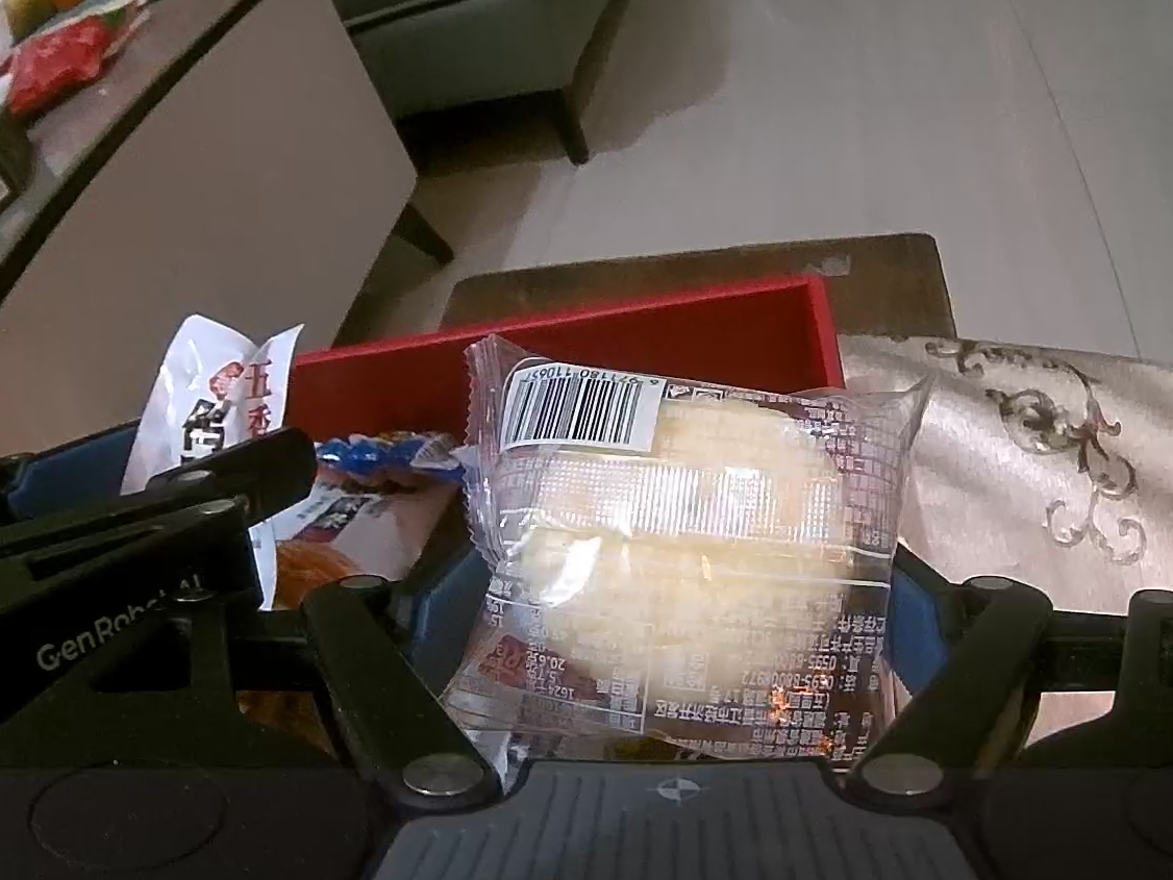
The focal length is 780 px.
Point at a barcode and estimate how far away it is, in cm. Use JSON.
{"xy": [554, 405], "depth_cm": 12.7}
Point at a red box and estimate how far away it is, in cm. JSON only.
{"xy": [757, 334], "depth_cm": 27.3}
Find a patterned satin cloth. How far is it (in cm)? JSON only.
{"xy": [1093, 480], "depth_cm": 25.8}
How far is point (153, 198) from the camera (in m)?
0.434
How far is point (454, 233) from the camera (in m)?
0.885
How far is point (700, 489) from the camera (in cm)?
11.9
